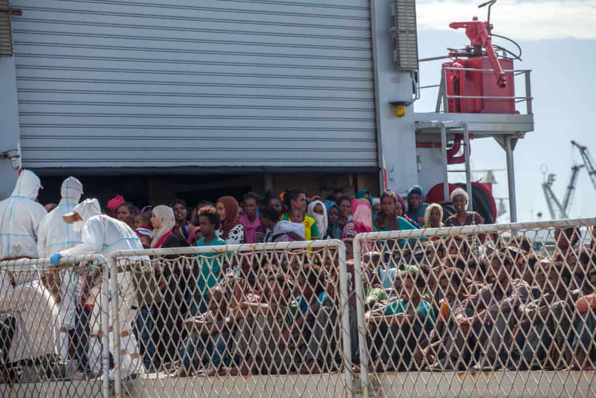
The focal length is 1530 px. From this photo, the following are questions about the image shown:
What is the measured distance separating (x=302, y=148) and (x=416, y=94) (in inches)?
95.8

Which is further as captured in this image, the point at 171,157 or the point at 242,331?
the point at 171,157

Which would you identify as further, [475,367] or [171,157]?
[171,157]

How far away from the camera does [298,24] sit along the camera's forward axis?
21.4 metres

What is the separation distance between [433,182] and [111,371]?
46.7 ft

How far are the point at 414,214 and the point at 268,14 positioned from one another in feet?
12.6

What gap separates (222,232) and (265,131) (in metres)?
5.55

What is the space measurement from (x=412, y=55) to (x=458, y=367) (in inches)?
548

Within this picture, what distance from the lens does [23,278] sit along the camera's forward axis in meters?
10.7

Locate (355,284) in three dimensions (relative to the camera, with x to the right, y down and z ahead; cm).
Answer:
(33, 49, 875)

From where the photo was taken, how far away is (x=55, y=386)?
10214 millimetres

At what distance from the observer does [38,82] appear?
18.2m

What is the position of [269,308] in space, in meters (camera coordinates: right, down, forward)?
(-0.17, 0.66, 9.18)

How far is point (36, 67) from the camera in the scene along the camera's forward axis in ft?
59.8

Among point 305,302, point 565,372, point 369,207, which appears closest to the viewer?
point 565,372

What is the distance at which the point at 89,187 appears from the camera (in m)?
20.4

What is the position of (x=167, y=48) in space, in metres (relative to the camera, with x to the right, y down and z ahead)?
(-1.68, -1.94, 19.70)

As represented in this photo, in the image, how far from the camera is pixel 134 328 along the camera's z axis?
1057 cm

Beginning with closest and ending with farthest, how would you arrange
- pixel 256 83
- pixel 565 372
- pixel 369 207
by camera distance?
pixel 565 372, pixel 369 207, pixel 256 83

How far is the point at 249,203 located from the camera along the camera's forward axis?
627 inches

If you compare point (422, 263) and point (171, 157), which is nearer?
point (422, 263)

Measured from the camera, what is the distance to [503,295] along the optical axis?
8291 mm

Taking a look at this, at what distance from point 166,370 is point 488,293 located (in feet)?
7.39
